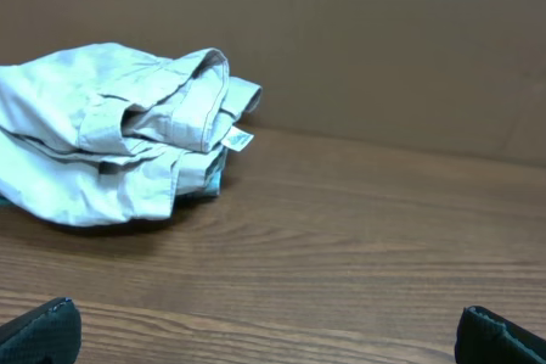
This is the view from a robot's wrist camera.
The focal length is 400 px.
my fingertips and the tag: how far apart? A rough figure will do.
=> 35 centimeters
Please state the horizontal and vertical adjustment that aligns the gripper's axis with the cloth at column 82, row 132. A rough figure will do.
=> 16 centimeters left, then 4 centimeters down
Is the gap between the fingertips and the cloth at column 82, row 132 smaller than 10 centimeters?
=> No
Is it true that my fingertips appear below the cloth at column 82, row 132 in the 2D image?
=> Yes
